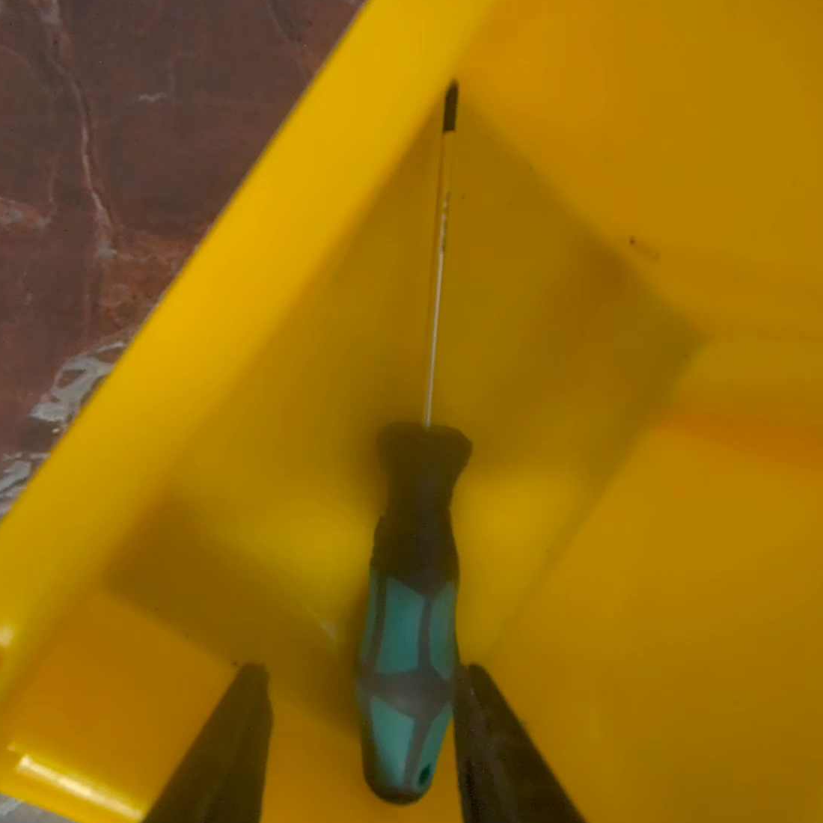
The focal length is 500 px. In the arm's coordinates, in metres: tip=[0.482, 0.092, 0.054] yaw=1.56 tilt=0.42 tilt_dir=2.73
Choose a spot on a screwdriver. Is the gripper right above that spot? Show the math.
Screwdriver: at (407, 646)
Going straight down, the gripper lands at: (338, 590)
Gap right in the picture ≈ 0.012 m
Gap up in the picture ≈ -0.002 m
Picture right, in the arm's axes = (cos(yaw), sin(yaw)) = (cos(1.56), sin(1.56)) = (0.011, 1.000)
Picture up, in the arm's axes = (-sin(yaw), cos(yaw)) = (-1.000, 0.011)
Move = gap right · picture right + gap up · picture up = 0.012 · (0.011, 1.000) + (-0.002) · (-1.000, 0.011) = (0.002, 0.012) m
Target = tip + move = (0.482, 0.092) + (0.002, 0.012) = (0.484, 0.104) m
Length of the move = √(0.002² + 0.012²) = 0.012 m
Lined up (within 0.02 m)? 0.012 < 0.02, so yes
